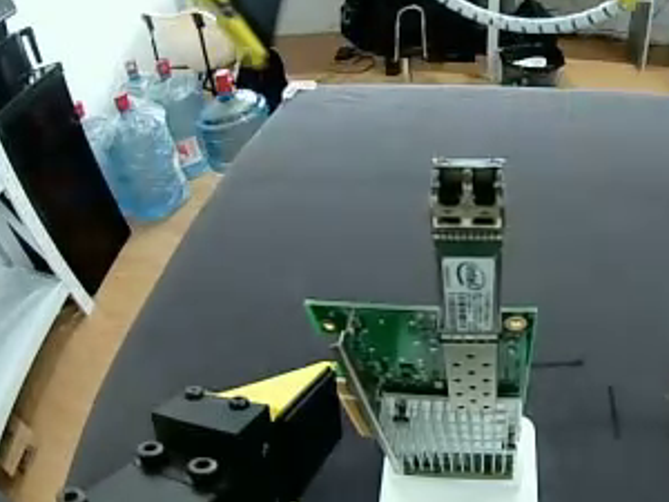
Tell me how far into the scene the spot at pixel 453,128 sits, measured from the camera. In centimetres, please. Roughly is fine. 46
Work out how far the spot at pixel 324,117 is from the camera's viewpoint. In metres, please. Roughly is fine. 0.53
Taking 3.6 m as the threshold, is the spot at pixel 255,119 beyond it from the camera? No.
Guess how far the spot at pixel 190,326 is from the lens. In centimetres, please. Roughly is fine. 34
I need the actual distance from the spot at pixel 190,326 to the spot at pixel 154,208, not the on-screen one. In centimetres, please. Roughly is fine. 157
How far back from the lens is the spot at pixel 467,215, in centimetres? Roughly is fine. 10
